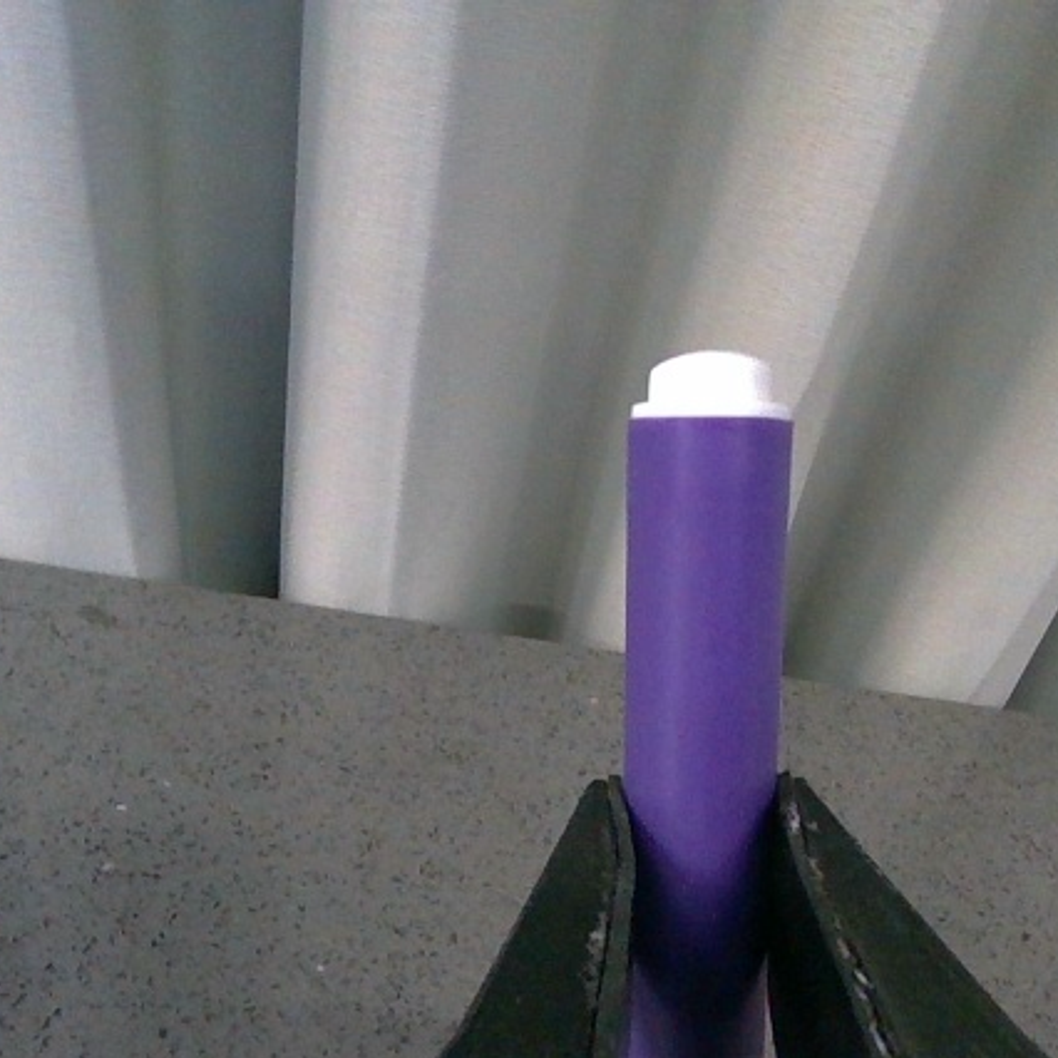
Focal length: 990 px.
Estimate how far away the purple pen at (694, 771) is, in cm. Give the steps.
Real size ≈ 1.4 cm
Edge pixels: (623, 770), (775, 774)
Size in pixels = √((775 − 623)² + (774 − 770)²) = 152 px
Distance = focal length × real size / size in pixels = 990 × 1.4 / 152 = 9.1 cm
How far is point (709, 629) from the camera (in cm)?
8.8
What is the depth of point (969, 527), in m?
0.409
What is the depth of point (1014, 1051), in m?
0.064
